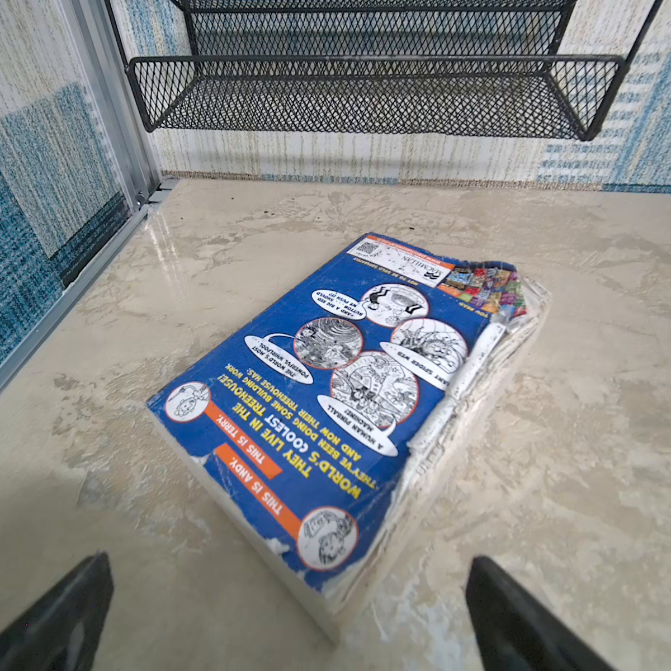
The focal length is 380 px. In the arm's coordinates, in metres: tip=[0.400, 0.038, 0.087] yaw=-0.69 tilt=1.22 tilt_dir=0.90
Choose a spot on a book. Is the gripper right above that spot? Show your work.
Book: pixel (330, 395)
Spot straight below the gripper: (294, 584)
Offset right in the picture ≈ 0.019 m
Offset up in the picture ≈ 0.073 m
Picture right, in the arm's axes = (cos(yaw), sin(yaw)) = (cos(-0.69), sin(-0.69)) = (0.771, -0.637)
Picture up, in the arm's axes = (-sin(yaw), cos(yaw)) = (0.637, 0.771)
Move = offset right × picture right + offset up × picture up = 0.019 × (0.771, -0.637) + 0.073 × (0.637, 0.771) = (0.061, 0.044) m
Target = tip + move = (0.400, 0.038) + (0.061, 0.044) = (0.461, 0.082) m
Length of the move = √(0.061² + 0.044²) = 0.075 m
Lined up (within 0.02 m)? 0.075 ≥ 0.02, so no
